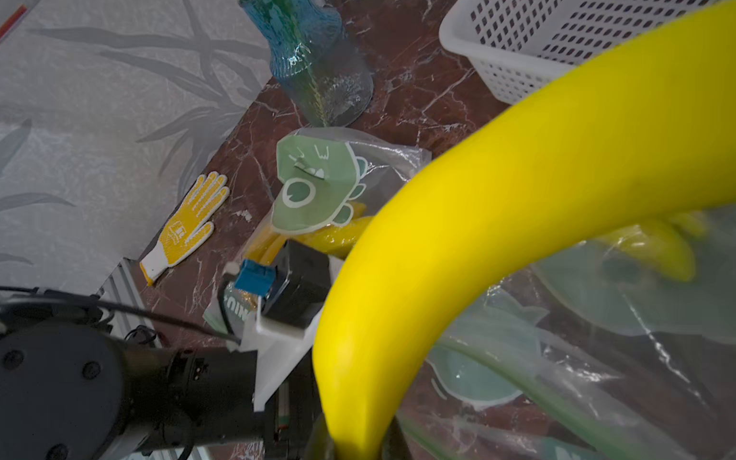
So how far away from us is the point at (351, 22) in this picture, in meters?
0.65 m
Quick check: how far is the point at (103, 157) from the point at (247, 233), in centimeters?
34 cm
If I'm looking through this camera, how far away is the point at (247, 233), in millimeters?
522 mm
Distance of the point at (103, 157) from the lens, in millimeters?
596 mm
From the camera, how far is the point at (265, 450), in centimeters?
17 cm
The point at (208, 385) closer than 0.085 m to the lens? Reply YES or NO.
NO
